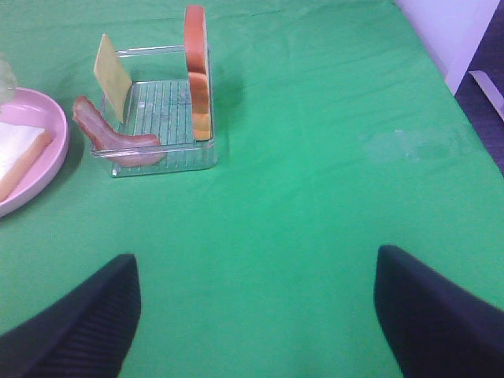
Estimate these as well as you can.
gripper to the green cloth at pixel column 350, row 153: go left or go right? For the green cloth at pixel column 350, row 153, it's right.
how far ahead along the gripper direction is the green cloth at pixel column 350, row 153 About 345 mm, forward only.
